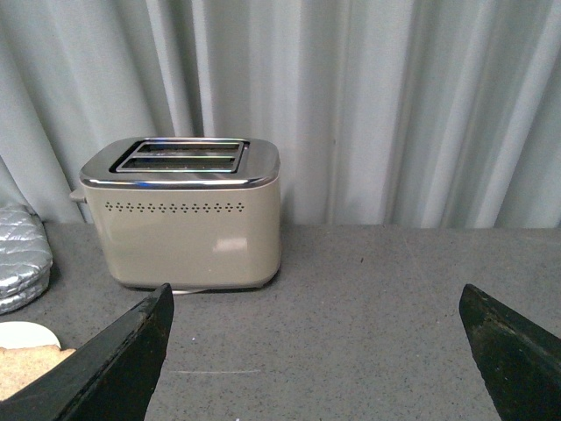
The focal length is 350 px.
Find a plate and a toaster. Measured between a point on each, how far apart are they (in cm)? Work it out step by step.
Plate: pixel (16, 333), depth ≈ 42.9 cm
Toaster: pixel (186, 208), depth ≈ 42.0 cm
Difference across the image ≈ 26.5 cm
Depth difference = 42.9 - 42.0 = 0.9 cm
Straight-line distance = sqrt(difference across the image^2 + depth difference^2) = sqrt(26.5^2 + 0.9^2) = 26.5 cm
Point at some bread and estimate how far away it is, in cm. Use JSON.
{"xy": [22, 364], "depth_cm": 38.8}
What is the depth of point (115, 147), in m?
0.494
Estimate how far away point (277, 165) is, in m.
0.449
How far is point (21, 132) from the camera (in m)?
0.574
